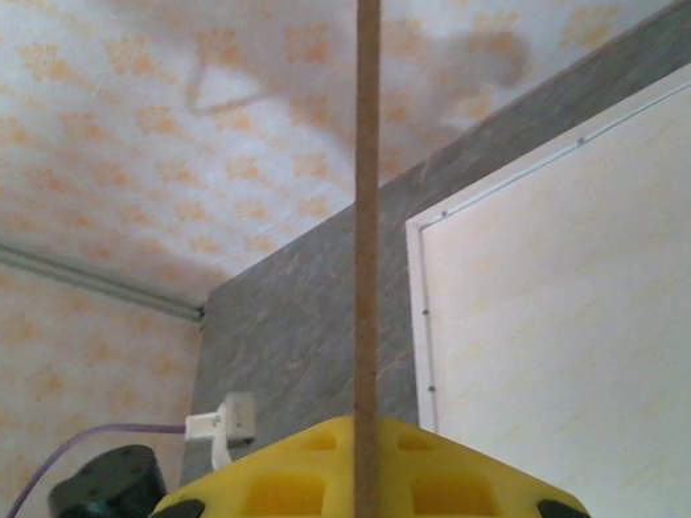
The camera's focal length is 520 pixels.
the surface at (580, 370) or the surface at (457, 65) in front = surface at (580, 370)
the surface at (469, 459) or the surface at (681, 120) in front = surface at (469, 459)
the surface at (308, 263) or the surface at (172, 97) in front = surface at (172, 97)
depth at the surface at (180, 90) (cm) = 59.0
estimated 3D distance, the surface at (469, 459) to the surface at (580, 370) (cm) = 39.8
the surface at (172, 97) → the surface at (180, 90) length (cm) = 1.5
